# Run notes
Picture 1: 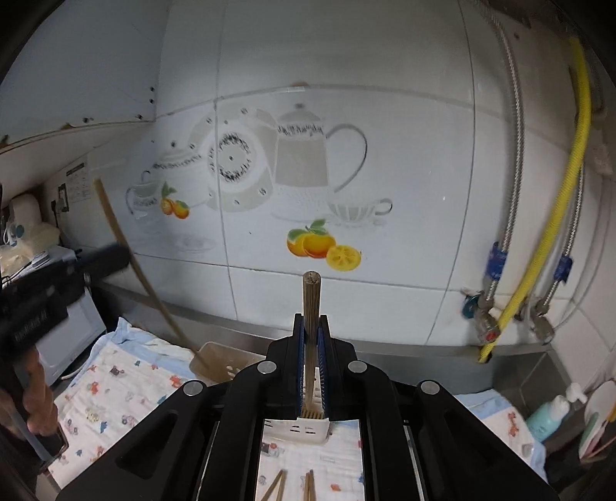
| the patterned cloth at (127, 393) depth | 32 cm |
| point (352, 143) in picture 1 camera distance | 24 cm |
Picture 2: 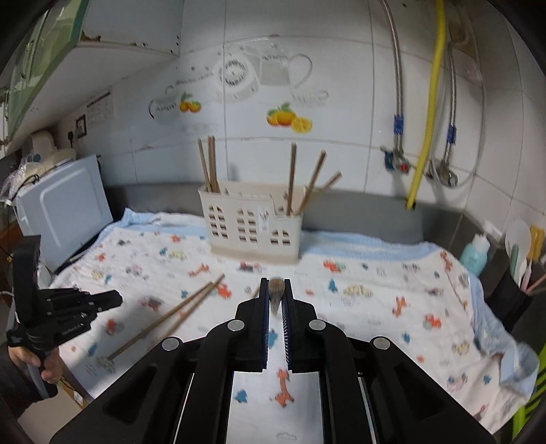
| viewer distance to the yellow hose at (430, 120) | 30 cm |
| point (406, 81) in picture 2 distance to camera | 29 cm |
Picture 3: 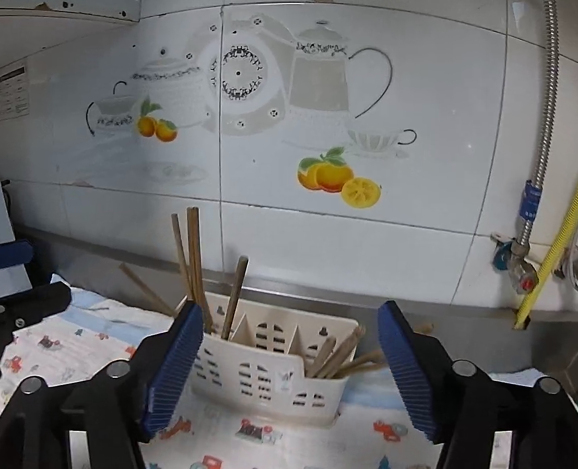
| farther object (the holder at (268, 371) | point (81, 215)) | Point (81, 215) |
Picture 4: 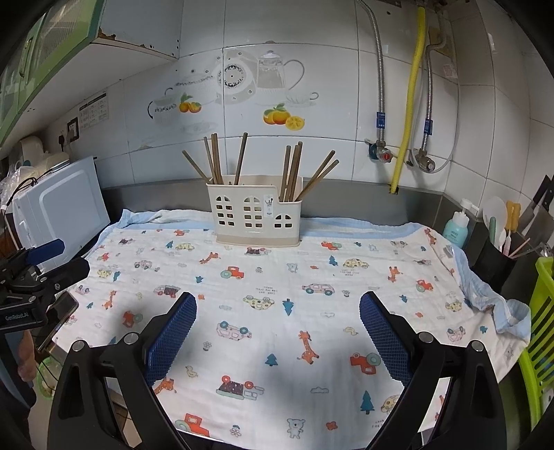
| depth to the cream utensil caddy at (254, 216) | 43 cm |
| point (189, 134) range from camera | 49 cm |
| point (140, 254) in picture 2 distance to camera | 44 cm |
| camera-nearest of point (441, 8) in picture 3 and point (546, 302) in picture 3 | Point (441, 8) in picture 3 |
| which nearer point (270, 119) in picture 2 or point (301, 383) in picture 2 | Point (301, 383) in picture 2 |
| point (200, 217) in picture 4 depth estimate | 56 cm |
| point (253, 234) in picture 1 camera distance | 32 cm |
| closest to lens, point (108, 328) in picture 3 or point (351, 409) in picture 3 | Point (351, 409) in picture 3 |
